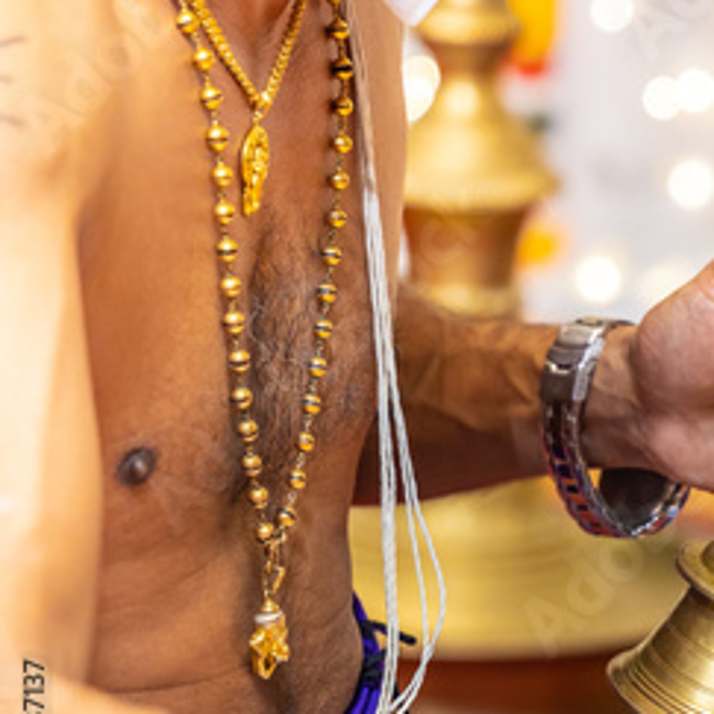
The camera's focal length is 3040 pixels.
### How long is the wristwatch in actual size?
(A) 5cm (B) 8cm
B

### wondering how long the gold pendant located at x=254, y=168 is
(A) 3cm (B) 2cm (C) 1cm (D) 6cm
A

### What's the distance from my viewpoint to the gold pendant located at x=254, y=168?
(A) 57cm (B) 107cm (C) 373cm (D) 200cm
B

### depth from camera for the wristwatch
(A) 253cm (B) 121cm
B

